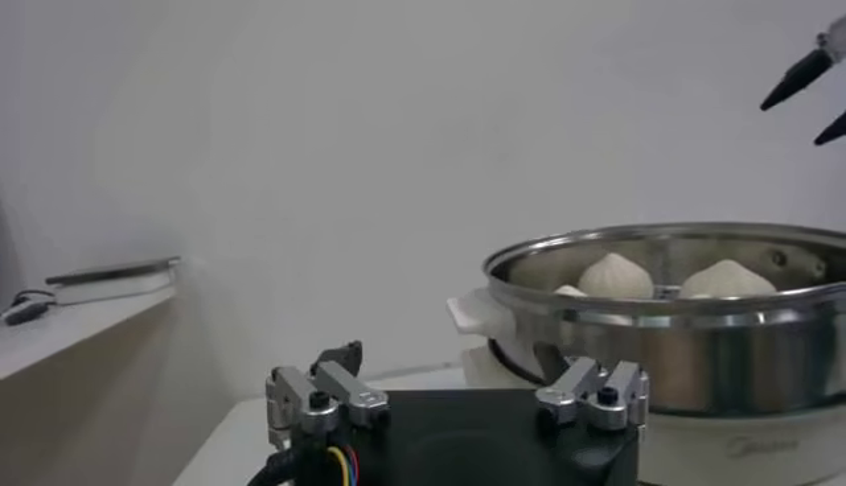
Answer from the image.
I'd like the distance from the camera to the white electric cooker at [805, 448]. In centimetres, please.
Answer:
25.8 centimetres
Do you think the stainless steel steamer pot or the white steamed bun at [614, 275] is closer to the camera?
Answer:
The stainless steel steamer pot
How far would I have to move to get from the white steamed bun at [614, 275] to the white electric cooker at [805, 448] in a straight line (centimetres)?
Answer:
20.2 centimetres
